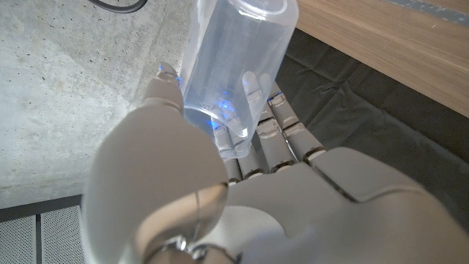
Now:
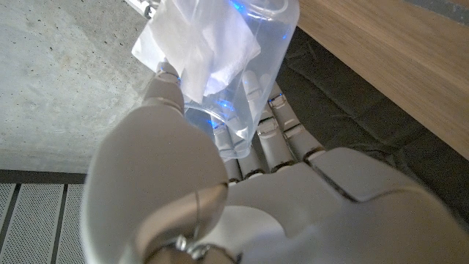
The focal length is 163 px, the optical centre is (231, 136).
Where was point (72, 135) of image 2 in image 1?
[77, 156]
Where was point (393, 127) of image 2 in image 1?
[339, 67]
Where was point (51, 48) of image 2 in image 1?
[43, 78]
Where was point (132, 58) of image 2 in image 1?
[117, 70]
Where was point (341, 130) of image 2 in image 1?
[305, 81]
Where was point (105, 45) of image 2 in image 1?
[91, 63]
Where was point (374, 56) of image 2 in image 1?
[312, 17]
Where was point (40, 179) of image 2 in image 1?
[56, 206]
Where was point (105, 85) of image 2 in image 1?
[97, 101]
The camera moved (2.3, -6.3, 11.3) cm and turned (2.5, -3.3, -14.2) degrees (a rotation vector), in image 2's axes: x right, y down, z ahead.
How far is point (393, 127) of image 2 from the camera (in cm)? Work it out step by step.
In image 1: (339, 67)
Lens distortion: small, but non-square pixels can throw off triangulation
Depth ≈ 37.0 cm
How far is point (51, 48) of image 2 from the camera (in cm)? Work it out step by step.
In image 1: (43, 78)
Lens distortion: small, but non-square pixels can throw off triangulation
Depth ≈ 65.0 cm
